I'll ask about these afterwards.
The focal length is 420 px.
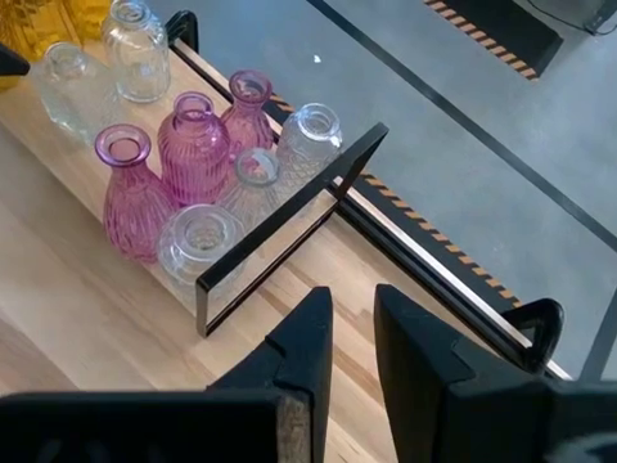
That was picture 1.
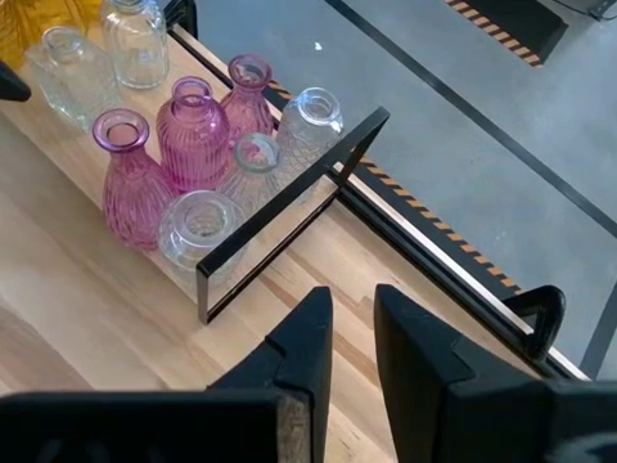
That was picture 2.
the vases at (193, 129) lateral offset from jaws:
Left 10.8cm.
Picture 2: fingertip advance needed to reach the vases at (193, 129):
24.6cm.
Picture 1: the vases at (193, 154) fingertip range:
27.1cm.
